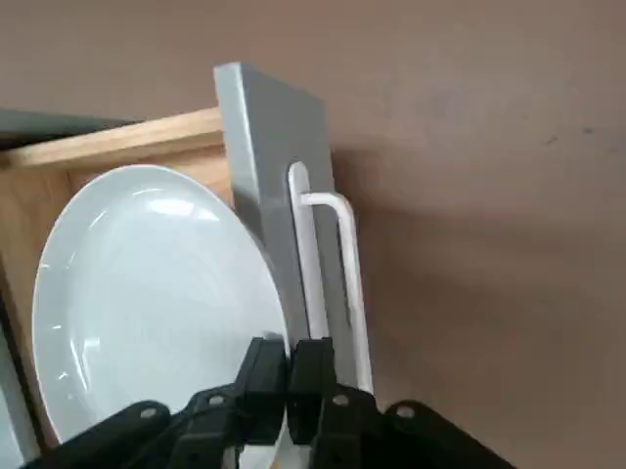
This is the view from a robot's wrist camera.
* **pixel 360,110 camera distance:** 0.466 meters
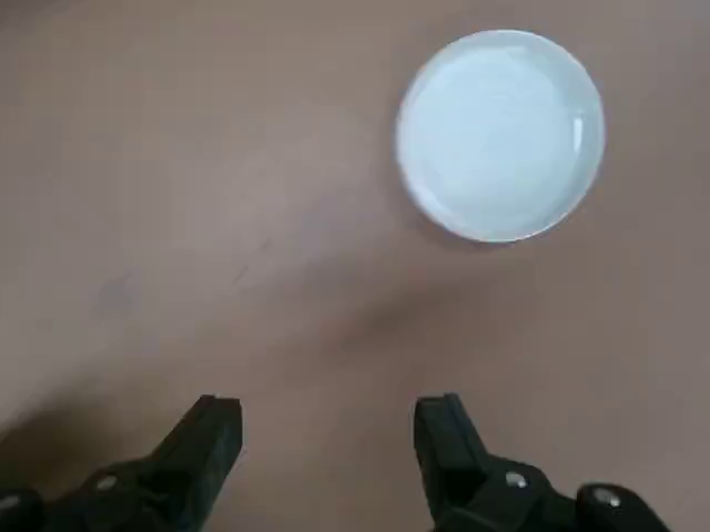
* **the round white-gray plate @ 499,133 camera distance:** 0.396 meters
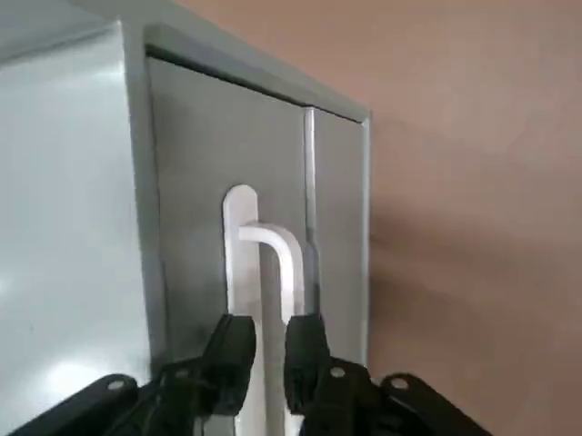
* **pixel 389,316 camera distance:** 0.423 meters
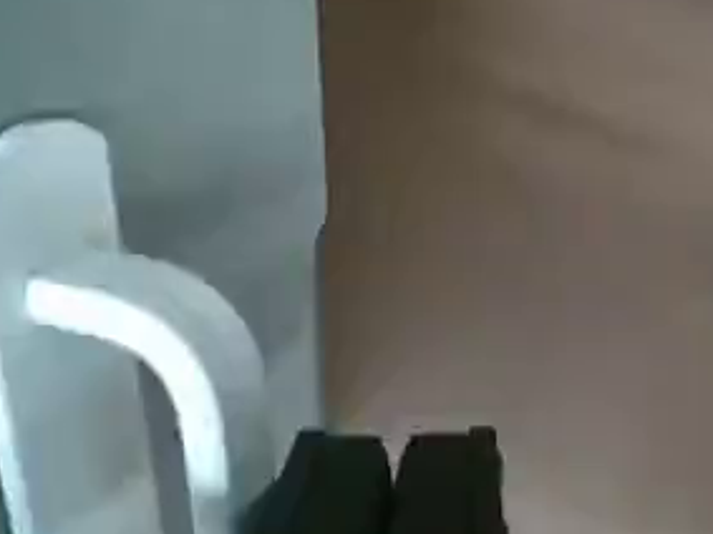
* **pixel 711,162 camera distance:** 0.348 meters
